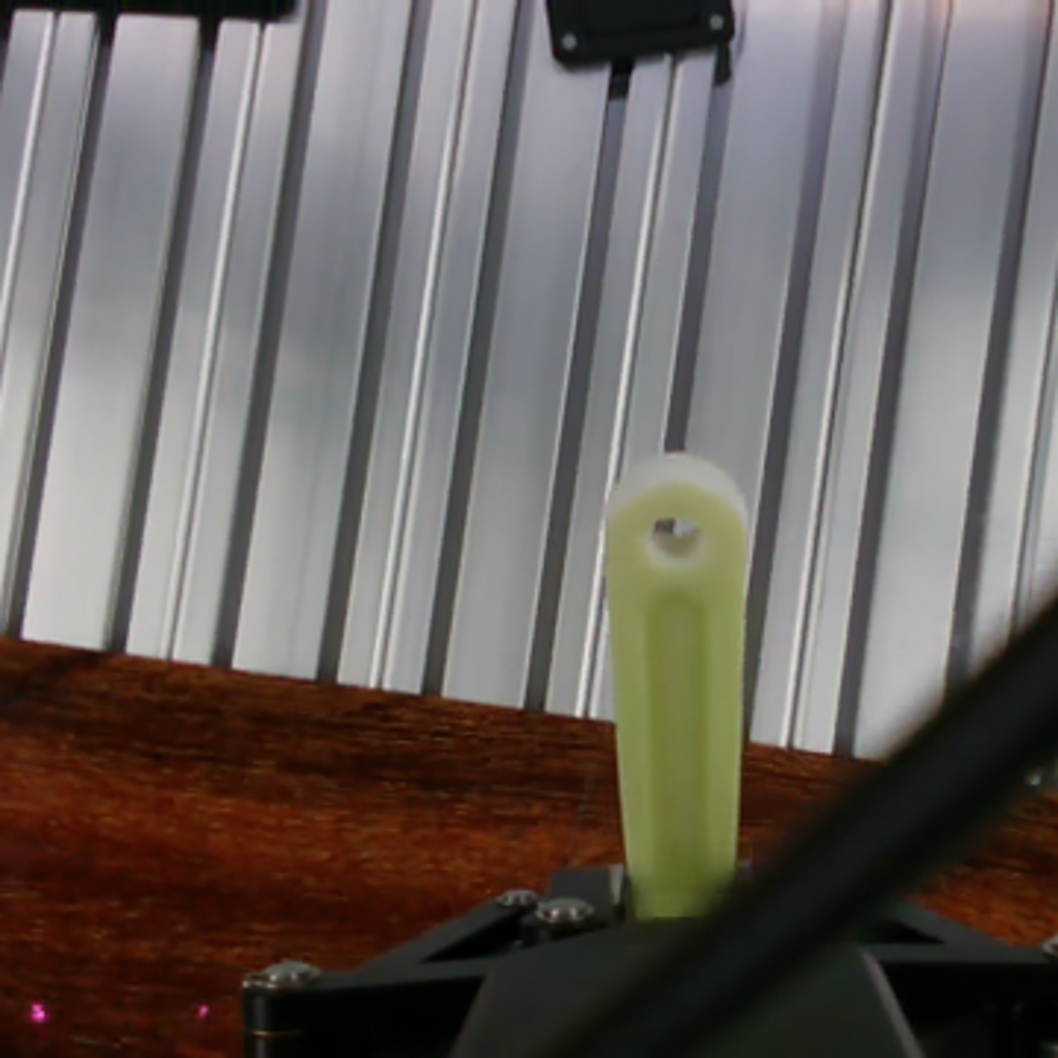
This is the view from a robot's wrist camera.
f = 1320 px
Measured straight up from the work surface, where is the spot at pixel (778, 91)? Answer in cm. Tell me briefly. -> Measured up from the work surface, the spot at pixel (778, 91) is at 0.0cm.
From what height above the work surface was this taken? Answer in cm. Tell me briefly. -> The camera is 50.5cm above the work surface.
